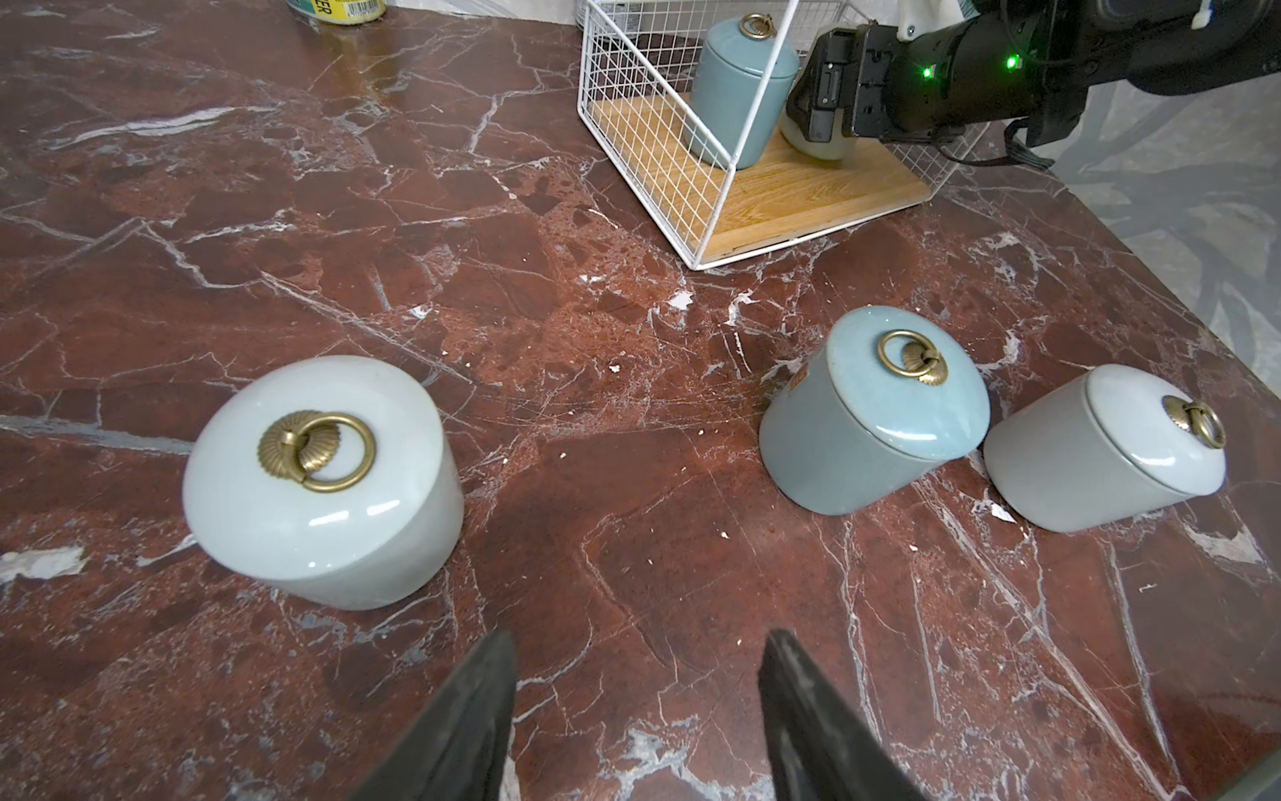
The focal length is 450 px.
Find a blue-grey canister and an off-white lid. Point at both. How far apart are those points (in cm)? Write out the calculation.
Blue-grey canister: pixel (883, 410), depth ≈ 19.7 cm
Off-white lid: pixel (282, 532), depth ≈ 13.1 cm
Difference in the image plane ≈ 21.4 cm
Depth difference = 19.7 - 13.1 = 6.6 cm
Straight-line distance = √(difference in the image plane² + depth difference²) = √(21.4² + 6.6²) = 22.4 cm
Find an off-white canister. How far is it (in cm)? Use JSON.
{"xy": [1114, 448], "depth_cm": 23.5}
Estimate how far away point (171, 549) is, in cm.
19.3
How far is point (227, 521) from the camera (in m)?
0.130
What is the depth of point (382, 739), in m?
0.177
